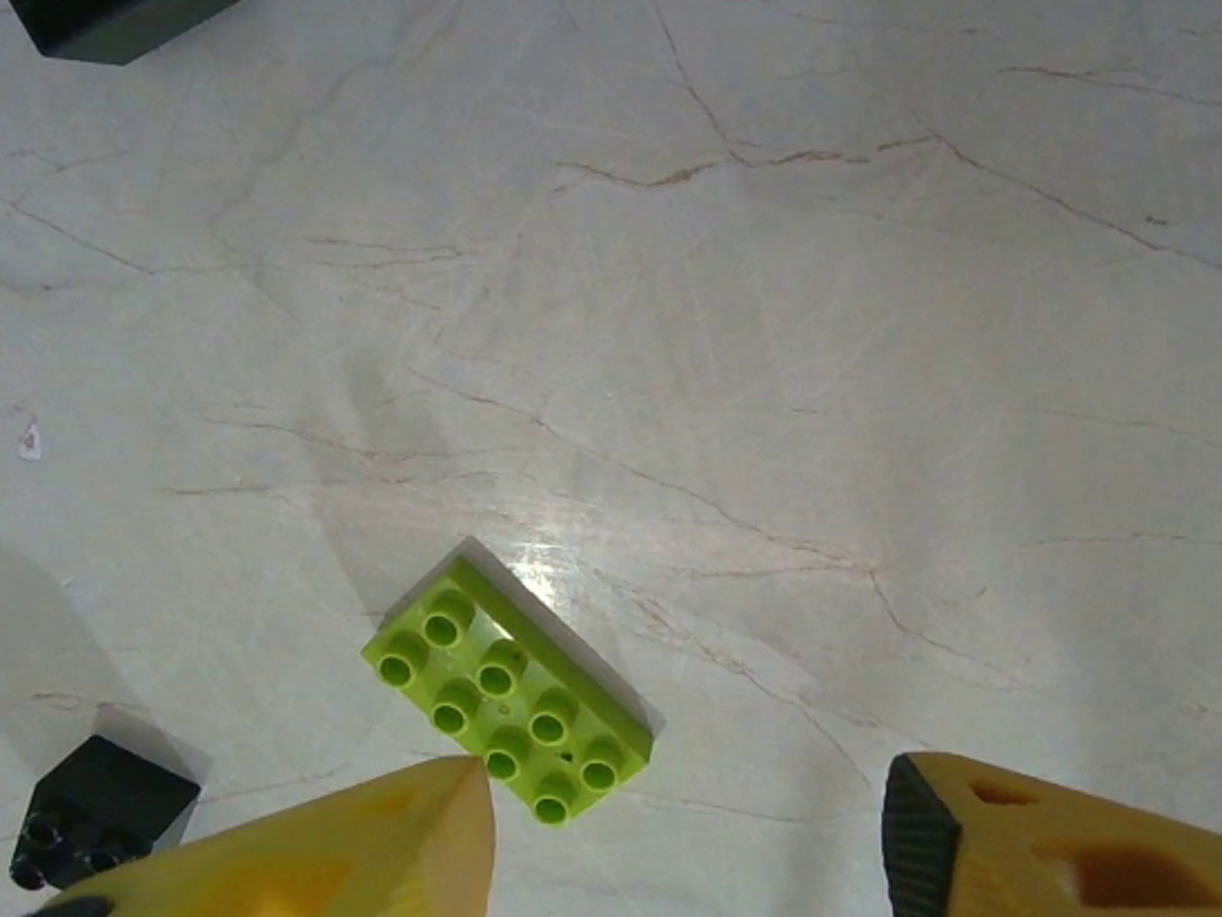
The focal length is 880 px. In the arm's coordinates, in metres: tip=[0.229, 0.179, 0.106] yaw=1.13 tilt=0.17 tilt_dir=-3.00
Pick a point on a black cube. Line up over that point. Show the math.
Black cube: at (103, 1)
Spot straight below the gripper: (729, 499)
Error right in the image: about -0.100 m
Error up in the image: about 0.093 m
Image right, in the arm's axes = (cos(yaw), sin(yaw)) = (cos(1.13), sin(1.13)) = (0.427, 0.904)
Image up, in the arm's axes = (-sin(yaw), cos(yaw)) = (-0.904, 0.427)
Move = error right * image right + error up * image up = -0.100 * (0.427, 0.904) + 0.093 * (-0.904, 0.427) = (-0.127, -0.051) m
Goal = tip + move = (0.229, 0.179) + (-0.127, -0.051) = (0.102, 0.128) m
Distance to move = sqrt((-0.127)^2 + (-0.051)^2) = 0.137 m
Lined up to begin with (within 0.02 m)? 0.137 >= 0.02, so no
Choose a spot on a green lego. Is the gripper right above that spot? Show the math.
Green lego: at (470, 659)
Spot straight below the gripper: (729, 499)
Error right in the image: about -0.057 m
Error up in the image: about -0.037 m
Image right, in the arm's axes = (cos(yaw), sin(yaw)) = (cos(1.13), sin(1.13)) = (0.427, 0.904)
Image up, in the arm's axes = (-sin(yaw), cos(yaw)) = (-0.904, 0.427)
Move = error right * image right + error up * image up = -0.057 * (0.427, 0.904) + (-0.037) * (-0.904, 0.427) = (0.009, -0.067) m
Goal = tip + move = (0.229, 0.179) + (0.009, -0.067) = (0.238, 0.112) m
Distance to move = sqrt(0.009^2 + (-0.067)^2) = 0.068 m
Lined up (within 0.02 m)? 0.068 >= 0.02, so no
